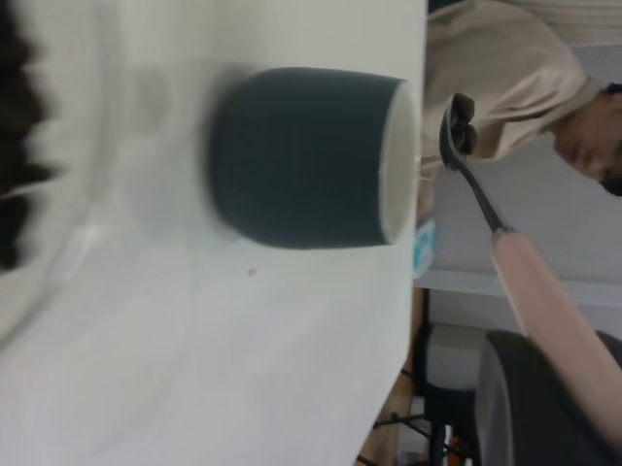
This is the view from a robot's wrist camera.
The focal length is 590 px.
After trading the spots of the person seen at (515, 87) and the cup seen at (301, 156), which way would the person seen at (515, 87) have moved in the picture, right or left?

left

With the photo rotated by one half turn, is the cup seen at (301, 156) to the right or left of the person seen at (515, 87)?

right

